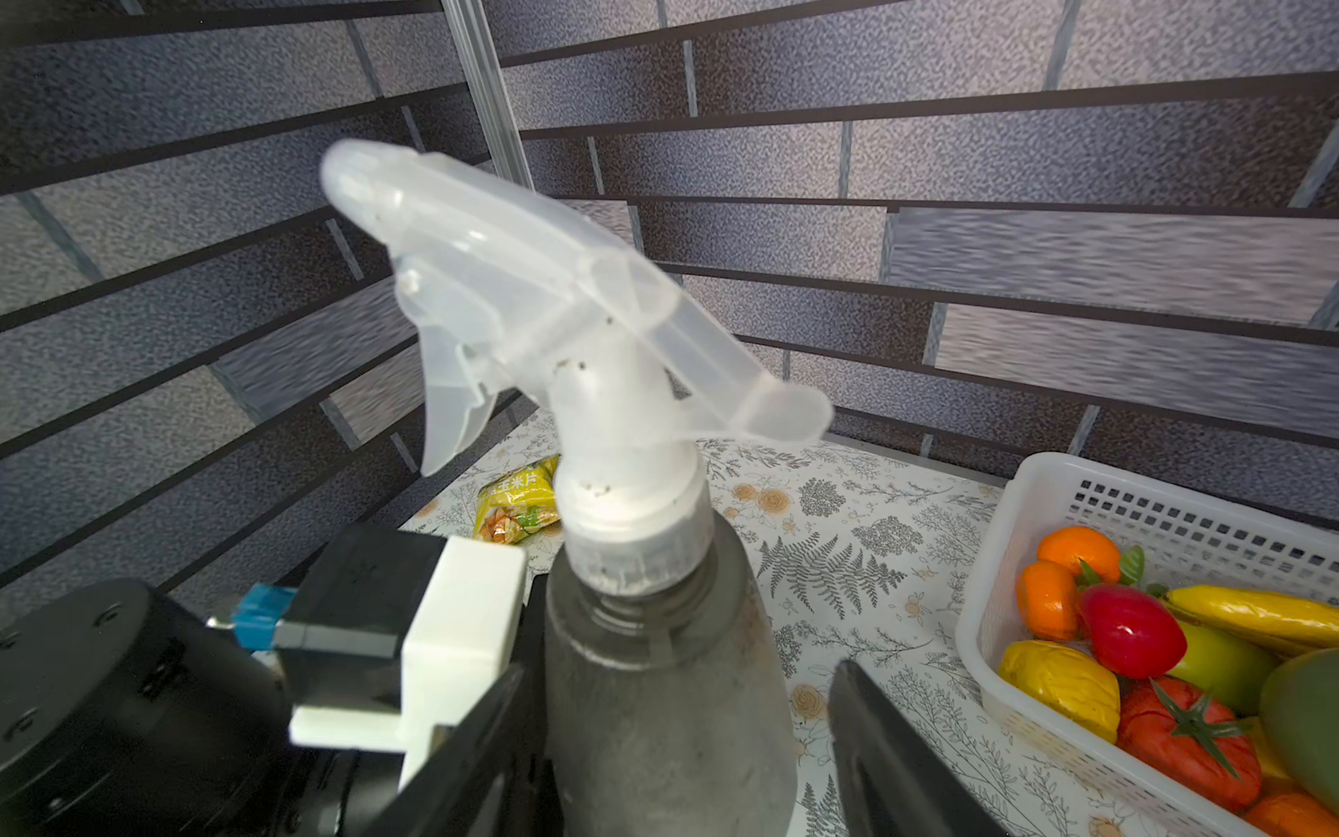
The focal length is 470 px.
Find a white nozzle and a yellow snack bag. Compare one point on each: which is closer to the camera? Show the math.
White nozzle: pixel (541, 309), depth: about 7.3 cm
Yellow snack bag: pixel (518, 507), depth: about 59.8 cm
Compare the depths: 7.3 < 59.8
Closer to the camera: white nozzle
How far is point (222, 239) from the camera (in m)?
0.483
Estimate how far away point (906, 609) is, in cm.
47.6
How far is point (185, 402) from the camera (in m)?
0.487
